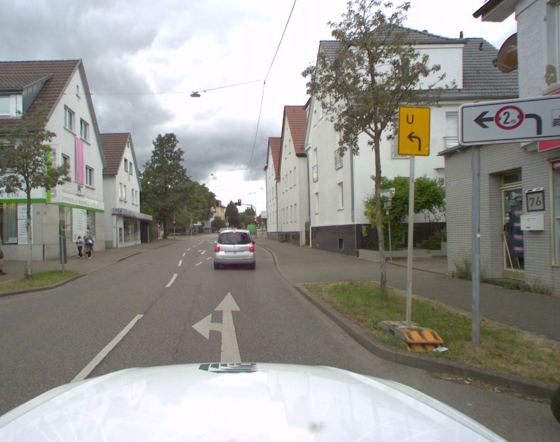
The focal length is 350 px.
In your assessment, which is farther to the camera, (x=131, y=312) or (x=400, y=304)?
(x=400, y=304)

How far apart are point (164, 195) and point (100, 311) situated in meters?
50.2

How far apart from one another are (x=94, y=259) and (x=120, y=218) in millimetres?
12638

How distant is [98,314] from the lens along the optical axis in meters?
6.07

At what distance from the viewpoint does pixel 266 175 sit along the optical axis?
164 ft

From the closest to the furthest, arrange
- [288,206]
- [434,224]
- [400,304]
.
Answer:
[400,304] → [434,224] → [288,206]

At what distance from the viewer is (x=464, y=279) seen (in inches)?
393

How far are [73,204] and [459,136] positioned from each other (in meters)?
21.7

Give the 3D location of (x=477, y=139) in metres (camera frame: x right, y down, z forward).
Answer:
(2.33, -0.97, 4.75)

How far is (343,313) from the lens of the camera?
614cm

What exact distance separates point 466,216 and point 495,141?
586 cm

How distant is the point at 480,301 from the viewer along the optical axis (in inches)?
288

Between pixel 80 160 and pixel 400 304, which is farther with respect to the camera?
pixel 80 160

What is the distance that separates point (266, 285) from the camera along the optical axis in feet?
32.4

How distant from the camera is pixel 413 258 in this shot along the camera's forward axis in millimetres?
15606

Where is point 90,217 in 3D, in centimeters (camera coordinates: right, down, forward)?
(-1411, -27, 2414)

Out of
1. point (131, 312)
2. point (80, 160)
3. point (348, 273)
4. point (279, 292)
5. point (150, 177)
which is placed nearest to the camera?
point (131, 312)

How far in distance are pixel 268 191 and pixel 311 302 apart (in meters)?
41.2

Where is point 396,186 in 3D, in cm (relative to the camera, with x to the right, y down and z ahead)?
(482, -145, 1616)

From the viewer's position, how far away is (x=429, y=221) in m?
17.9

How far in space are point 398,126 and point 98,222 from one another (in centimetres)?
2500

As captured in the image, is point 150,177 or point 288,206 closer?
point 288,206

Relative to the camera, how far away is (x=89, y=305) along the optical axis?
22.5 feet
